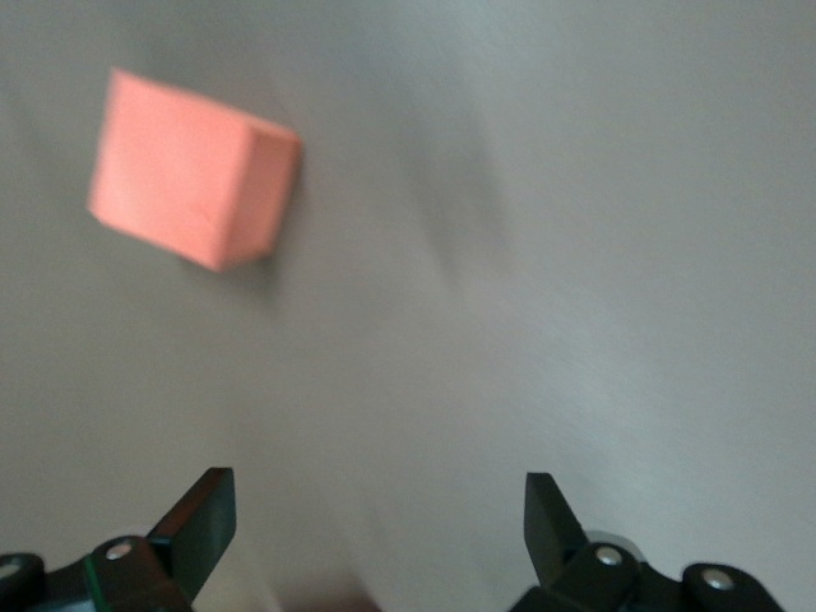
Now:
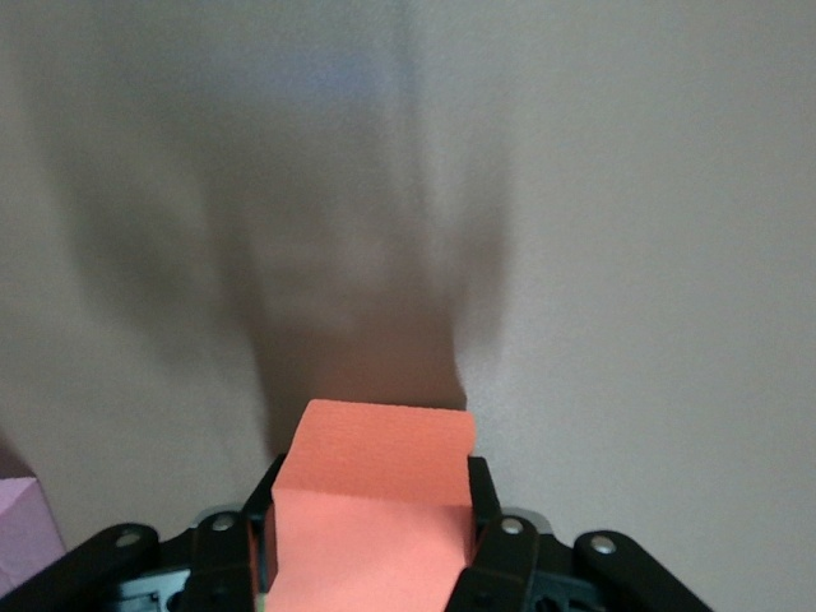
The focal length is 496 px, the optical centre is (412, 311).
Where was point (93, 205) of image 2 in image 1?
[409, 472]
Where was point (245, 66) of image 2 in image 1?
[481, 396]
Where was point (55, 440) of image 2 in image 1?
[394, 593]
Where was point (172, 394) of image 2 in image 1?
[457, 563]
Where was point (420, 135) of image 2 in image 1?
[580, 412]
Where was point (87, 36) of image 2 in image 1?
[404, 397]
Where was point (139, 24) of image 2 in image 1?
[427, 388]
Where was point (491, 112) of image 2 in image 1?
[620, 393]
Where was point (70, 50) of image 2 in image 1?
[396, 405]
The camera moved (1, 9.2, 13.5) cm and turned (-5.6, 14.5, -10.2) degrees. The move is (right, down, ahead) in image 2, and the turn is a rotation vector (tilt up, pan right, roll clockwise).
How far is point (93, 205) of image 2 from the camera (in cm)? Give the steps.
Match in image 1: (409, 472)
Lens distortion: small
Corrected for the turn = (409, 472) rotated by (5.6, -14.5, 10.2) degrees = (258, 411)
Parallax in y = 411 - 205 = 206 px
Pixels from centre = 411 - 311 = 100 px
Depth = (focal length * move down - pixels from centre * move ahead) / parallax = (496 * 9.2 - 100 * 13.5) / 206 = (4563.2 - 1350) / 206 = 3213.2 / 206 = 15.6 cm
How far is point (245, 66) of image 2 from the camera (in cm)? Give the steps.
Match in image 1: (481, 396)
Lens distortion: small
Corrected for the turn = (481, 396) rotated by (5.6, -14.5, 10.2) degrees = (344, 346)
Parallax in y = 346 - 66 = 280 px
Pixels from centre = 346 - 311 = 35 px
Depth = (focal length * move down - pixels from centre * move ahead) / parallax = (496 * 9.2 - 35 * 13.5) / 280 = (4563.2 - 472.5) / 280 = 4090.7 / 280 = 14.6 cm
